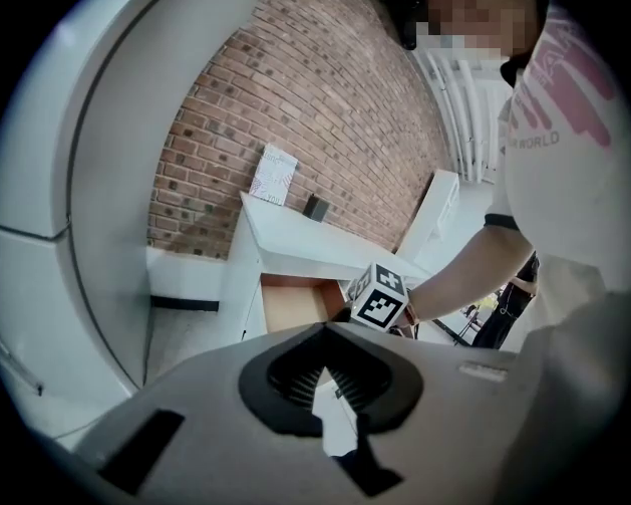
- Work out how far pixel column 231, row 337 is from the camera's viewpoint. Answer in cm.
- Pixel column 231, row 337 sits about 46.9 centimeters away.
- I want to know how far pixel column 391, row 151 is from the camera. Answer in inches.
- Depth: 40.3 inches.
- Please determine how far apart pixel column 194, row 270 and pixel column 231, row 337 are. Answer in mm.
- ~440 millimeters
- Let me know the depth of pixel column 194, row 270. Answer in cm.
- Around 67.3 centimeters.
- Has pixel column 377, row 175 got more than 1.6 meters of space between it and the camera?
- no
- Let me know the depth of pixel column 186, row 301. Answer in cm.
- The camera is 69.7 centimeters from pixel column 186, row 301.
